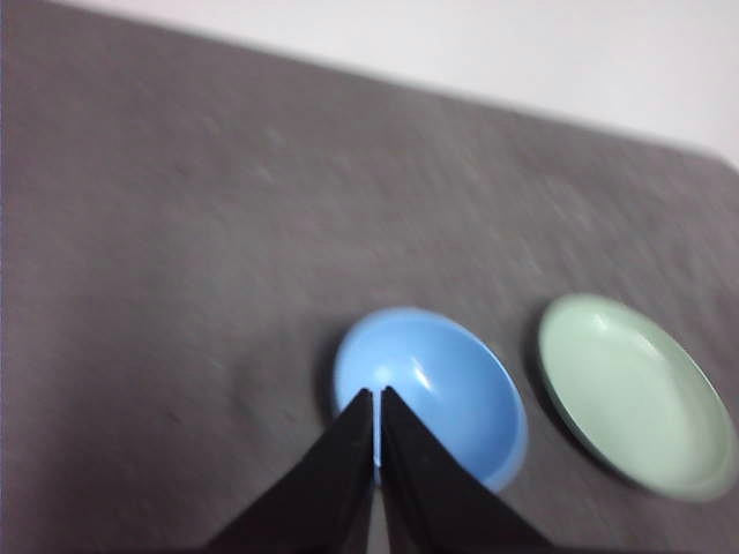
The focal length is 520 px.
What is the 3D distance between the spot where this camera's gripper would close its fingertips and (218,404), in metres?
0.25

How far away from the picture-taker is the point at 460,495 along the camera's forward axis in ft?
0.25

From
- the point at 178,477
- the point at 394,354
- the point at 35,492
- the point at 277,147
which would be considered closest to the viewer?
the point at 35,492

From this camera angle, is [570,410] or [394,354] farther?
[570,410]

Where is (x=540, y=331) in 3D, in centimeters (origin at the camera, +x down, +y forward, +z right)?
(4.9, 47.7, 14.8)

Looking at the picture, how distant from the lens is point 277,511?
7.4 centimetres

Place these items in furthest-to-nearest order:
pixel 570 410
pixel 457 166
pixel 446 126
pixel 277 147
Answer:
pixel 446 126 → pixel 457 166 → pixel 277 147 → pixel 570 410

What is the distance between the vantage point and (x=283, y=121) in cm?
58.2

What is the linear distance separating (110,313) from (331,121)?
0.36 m

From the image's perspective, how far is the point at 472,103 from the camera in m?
0.80

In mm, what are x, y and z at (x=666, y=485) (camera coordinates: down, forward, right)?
(173, 437, 240)

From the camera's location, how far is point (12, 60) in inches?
19.11

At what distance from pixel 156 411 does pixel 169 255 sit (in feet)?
0.43

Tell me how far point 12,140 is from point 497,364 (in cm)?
42.4

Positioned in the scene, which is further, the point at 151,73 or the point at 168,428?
the point at 151,73

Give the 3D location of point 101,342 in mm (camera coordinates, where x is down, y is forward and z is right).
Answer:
(42, 345, -181)

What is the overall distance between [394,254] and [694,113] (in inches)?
29.97

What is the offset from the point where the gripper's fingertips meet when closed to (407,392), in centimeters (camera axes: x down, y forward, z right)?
(5.7, 27.0, 2.1)

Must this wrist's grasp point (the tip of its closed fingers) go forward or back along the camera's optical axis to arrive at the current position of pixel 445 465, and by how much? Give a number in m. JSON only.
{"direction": "back", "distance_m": 0.037}

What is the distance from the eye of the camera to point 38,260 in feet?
1.20

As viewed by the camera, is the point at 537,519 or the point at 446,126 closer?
the point at 537,519

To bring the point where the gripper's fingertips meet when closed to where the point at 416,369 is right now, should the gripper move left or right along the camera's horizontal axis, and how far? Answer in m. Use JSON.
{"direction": "right", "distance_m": 0.028}

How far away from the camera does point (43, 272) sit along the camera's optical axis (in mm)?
361

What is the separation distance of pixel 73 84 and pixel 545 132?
0.65 metres

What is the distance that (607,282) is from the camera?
2.017ft

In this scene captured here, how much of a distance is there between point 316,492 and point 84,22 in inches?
25.67

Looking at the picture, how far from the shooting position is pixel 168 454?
0.32m
